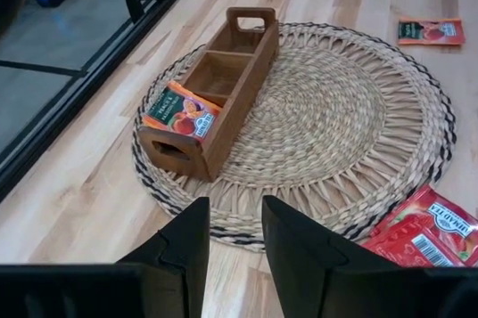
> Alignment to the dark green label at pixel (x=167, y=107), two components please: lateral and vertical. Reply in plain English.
The horizontal and vertical correction to target the dark green label at pixel (x=167, y=107) is 58 millimeters to the left and 3 millimeters up.
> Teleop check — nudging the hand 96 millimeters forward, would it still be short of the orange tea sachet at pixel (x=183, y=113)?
Yes
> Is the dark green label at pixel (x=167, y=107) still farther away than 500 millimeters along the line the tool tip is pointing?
No
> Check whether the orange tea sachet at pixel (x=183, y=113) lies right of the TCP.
No
